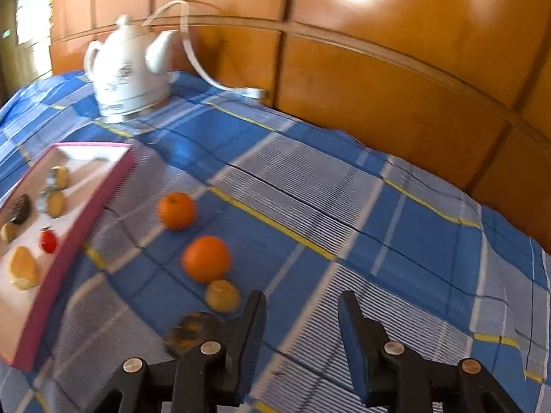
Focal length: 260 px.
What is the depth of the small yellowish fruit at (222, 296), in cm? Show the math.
Actual size ≈ 2.9 cm
Opposite edges: (222, 278), (222, 313)
Size in pixels = 313 - 278 = 35 px
Depth = focal length · actual size / size in pixels = 260 · 2.9 / 35 = 21.5 cm
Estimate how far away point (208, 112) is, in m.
0.399
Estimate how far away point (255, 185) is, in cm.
31.2
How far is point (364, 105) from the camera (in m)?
0.389
